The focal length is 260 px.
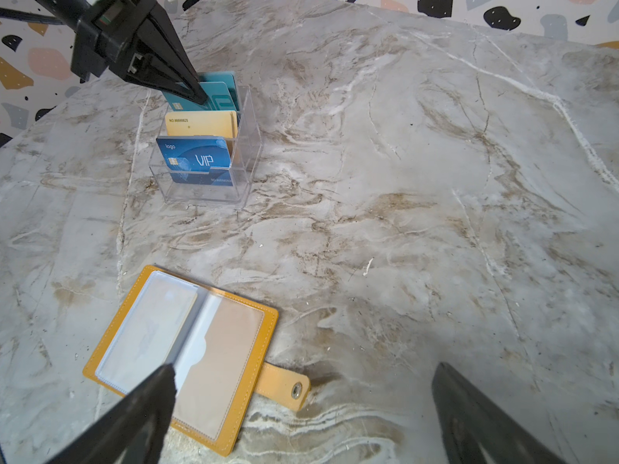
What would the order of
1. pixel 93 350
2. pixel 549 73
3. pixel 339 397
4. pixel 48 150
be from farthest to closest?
pixel 48 150 > pixel 549 73 > pixel 93 350 > pixel 339 397

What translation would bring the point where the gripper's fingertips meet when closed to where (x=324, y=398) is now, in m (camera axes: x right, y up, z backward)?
(0.014, -0.071, -0.109)

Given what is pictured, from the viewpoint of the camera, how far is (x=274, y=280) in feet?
0.828

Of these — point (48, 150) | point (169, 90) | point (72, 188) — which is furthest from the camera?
point (48, 150)

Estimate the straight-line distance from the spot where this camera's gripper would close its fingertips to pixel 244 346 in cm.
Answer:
14.4

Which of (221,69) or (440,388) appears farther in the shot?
(221,69)

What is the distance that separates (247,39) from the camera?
0.465 m

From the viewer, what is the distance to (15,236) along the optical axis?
333 mm

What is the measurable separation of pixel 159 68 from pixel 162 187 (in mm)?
127

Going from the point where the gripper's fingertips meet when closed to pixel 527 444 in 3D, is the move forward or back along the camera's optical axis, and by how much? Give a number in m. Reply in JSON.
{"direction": "back", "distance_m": 0.033}

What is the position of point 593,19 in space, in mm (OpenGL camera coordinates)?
(359, 251, -334)

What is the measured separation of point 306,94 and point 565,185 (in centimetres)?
31.0

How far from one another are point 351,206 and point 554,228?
18.1cm

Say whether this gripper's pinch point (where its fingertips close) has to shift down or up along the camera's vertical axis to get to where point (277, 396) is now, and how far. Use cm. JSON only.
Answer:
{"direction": "down", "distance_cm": 6.9}

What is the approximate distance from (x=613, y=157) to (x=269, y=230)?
0.346 metres

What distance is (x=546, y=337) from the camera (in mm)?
201

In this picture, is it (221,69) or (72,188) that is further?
(221,69)

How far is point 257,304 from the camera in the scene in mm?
237

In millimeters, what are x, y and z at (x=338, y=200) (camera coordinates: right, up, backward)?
(31, 32, -283)

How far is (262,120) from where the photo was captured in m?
0.360

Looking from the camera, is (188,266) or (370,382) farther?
(188,266)

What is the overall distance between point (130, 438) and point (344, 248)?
0.207 meters

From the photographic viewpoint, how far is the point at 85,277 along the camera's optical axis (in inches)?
11.30

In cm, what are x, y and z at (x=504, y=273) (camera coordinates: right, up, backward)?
(16.6, -3.3, -22.6)

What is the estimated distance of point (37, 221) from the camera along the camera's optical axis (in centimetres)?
33.9

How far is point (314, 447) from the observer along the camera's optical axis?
0.627ft

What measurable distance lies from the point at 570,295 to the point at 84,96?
724mm
